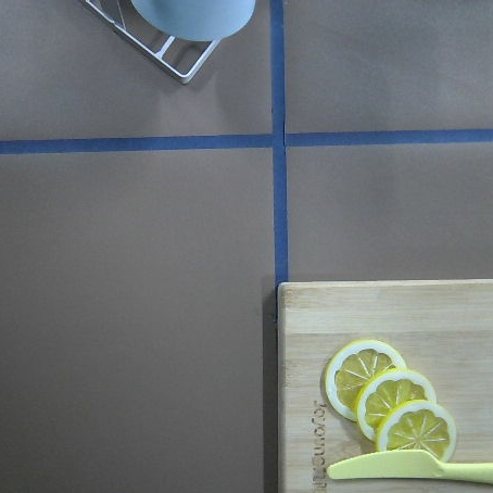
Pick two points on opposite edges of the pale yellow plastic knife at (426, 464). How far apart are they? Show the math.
Actual size: about 1.9 cm
Edge pixels: (426, 477), (427, 451)
Size in the image = sqrt((427 - 426)^2 + (477 - 451)^2) = 26 px
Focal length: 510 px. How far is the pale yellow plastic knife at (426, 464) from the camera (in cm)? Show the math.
Depth = focal length * actual size / size in the image = 510 * 1.9 / 26 = 37.3 cm
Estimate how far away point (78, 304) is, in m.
0.377
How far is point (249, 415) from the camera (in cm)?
37.7
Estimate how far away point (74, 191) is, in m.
0.376
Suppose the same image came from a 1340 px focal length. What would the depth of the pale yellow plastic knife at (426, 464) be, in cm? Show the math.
Depth = focal length * actual size / size in the image = 1340 * 1.9 / 26 = 97.9 cm
